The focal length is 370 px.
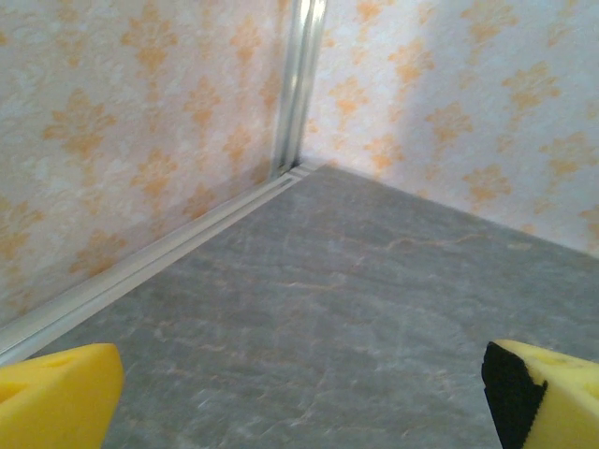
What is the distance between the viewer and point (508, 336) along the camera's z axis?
0.956 ft

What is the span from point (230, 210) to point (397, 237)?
184mm

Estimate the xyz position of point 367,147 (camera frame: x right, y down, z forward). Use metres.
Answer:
(0.107, -0.115, 0.544)

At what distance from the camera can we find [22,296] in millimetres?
289

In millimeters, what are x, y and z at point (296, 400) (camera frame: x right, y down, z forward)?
(1, 103, 216)

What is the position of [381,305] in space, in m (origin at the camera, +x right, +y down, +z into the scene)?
(0.071, 0.065, 0.300)

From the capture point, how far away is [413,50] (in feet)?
1.54

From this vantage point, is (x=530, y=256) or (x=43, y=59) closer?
(x=43, y=59)

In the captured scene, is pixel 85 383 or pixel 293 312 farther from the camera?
pixel 293 312

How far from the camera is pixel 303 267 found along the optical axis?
33.0cm

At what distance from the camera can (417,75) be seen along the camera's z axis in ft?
1.57

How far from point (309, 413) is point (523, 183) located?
16.37 inches

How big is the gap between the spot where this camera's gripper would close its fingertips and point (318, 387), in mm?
149

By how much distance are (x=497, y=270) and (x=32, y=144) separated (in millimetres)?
422

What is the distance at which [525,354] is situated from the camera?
0.08m

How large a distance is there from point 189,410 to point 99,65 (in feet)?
0.83

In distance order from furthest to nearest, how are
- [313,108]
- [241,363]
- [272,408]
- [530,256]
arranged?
[313,108] > [530,256] > [241,363] > [272,408]

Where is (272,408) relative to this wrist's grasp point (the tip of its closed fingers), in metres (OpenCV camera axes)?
(-0.014, 0.070, 0.116)

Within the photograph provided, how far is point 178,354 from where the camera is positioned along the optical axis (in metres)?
0.23

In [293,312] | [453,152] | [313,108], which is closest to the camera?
[293,312]

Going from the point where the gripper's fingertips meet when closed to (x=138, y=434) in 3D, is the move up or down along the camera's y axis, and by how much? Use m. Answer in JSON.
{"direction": "down", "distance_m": 0.073}

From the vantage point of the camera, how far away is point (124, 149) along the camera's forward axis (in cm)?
32.8

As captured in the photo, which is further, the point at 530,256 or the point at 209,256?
the point at 530,256

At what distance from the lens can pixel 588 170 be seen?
1.415ft

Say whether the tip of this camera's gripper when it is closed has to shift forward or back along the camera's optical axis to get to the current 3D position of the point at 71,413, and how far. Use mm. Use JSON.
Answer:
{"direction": "back", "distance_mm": 17}

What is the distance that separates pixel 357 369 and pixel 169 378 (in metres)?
0.12

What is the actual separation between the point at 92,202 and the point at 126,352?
15.2 cm
